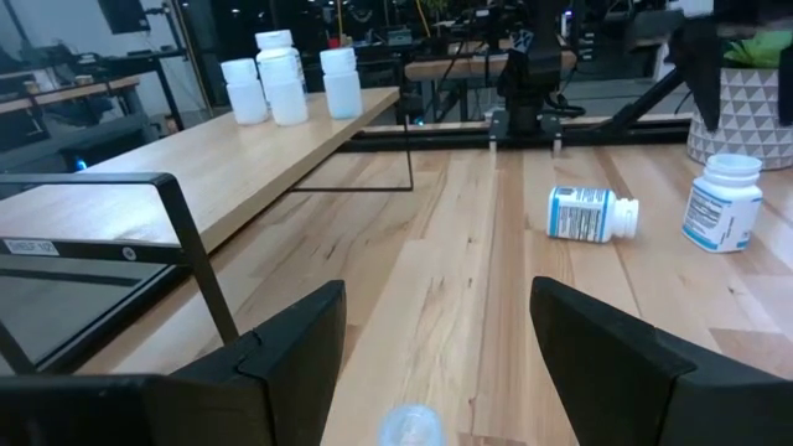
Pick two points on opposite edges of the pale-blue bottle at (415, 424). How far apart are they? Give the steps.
True span ≈ 2.9 cm
Endpoints: (381, 424), (441, 424)
Span in the image = 441 − 381 = 60 px
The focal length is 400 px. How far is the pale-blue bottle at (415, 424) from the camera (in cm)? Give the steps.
Depth = focal length × true span ÷ span in the image = 400 × 2.9 ÷ 60 = 19.3 cm
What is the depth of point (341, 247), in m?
0.469
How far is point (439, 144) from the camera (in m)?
0.749
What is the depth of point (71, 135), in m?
2.749
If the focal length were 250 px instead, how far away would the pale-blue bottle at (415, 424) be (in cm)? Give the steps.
Depth = focal length × true span ÷ span in the image = 250 × 2.9 ÷ 60 = 12.1 cm
